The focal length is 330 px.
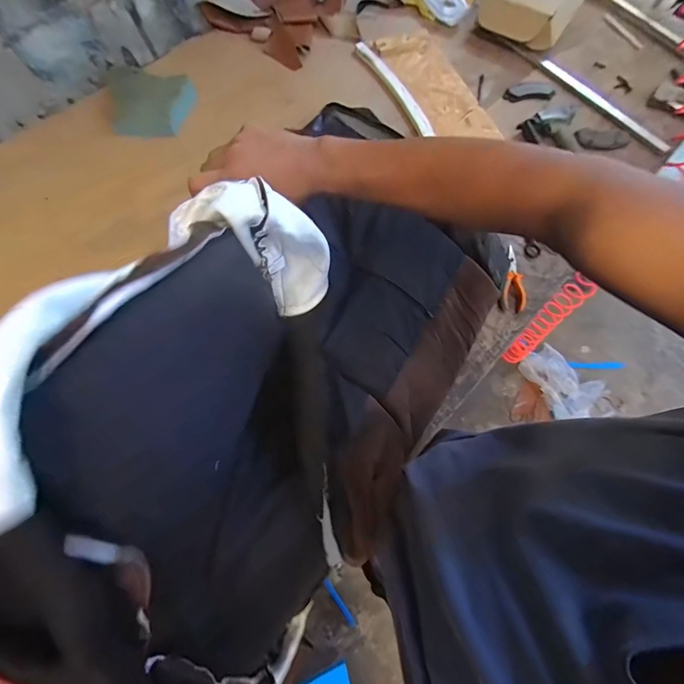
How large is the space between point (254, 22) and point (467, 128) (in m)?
0.73

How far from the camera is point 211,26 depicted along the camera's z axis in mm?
1002

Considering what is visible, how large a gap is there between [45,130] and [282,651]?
1.19 m

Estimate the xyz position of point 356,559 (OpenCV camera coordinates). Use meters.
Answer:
(0.020, 0.290, 0.445)

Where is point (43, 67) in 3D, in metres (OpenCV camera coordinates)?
(-0.748, -0.688, 0.835)

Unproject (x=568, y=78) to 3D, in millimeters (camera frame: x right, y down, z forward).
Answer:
(664, -771, 974)

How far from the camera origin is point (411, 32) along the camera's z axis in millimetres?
1073

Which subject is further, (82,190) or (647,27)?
(647,27)

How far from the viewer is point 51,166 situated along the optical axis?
0.82 metres

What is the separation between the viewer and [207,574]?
372 millimetres

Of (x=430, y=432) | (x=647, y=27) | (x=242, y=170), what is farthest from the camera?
(x=647, y=27)

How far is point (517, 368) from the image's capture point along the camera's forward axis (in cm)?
156.6

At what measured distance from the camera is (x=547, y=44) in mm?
1001

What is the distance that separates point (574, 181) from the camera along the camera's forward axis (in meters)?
0.25

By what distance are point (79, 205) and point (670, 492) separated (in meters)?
1.17

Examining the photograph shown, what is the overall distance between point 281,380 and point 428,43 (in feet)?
3.84

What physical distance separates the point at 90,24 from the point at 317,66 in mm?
589

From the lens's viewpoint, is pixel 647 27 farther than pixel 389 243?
Yes

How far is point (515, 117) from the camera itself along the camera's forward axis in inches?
38.49

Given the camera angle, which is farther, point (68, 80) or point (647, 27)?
point (647, 27)

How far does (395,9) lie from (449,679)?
1.53 m

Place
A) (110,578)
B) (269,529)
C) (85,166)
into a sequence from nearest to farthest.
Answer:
1. (110,578)
2. (269,529)
3. (85,166)

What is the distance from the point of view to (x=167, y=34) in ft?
3.17
